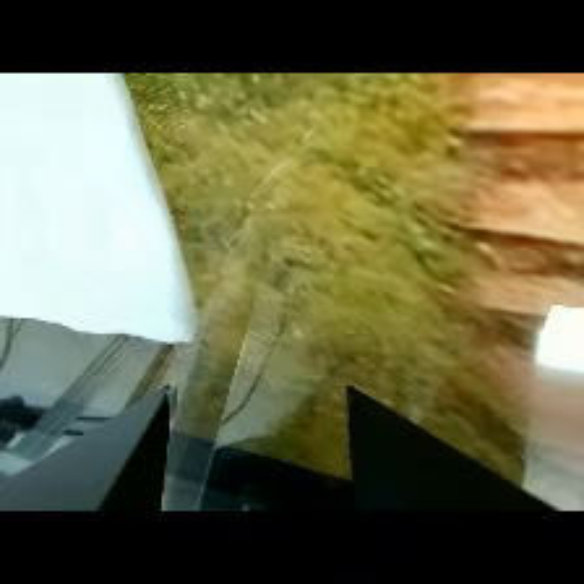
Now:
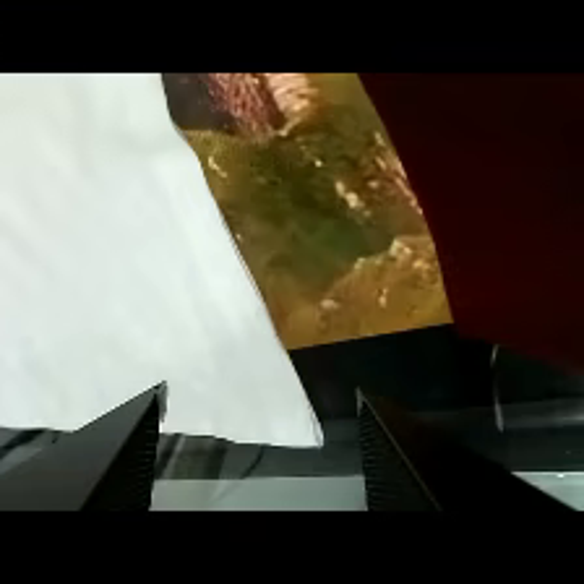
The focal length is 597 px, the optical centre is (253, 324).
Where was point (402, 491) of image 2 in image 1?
on the gripper
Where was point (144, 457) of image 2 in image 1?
on the gripper
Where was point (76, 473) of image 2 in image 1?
on the gripper
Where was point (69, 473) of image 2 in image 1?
on the gripper
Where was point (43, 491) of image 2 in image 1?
on the gripper
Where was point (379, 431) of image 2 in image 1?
on the gripper
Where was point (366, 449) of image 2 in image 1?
on the gripper
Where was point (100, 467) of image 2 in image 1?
on the gripper
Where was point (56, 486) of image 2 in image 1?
on the gripper
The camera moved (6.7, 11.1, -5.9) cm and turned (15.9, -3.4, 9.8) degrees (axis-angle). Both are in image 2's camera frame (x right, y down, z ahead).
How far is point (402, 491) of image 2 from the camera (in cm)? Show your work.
Same point in image 1: it moves with the camera, so can't triangulate
Depth: about 15.4 cm
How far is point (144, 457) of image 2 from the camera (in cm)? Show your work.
Same point in image 1: it moves with the camera, so can't triangulate
Depth: about 17.7 cm
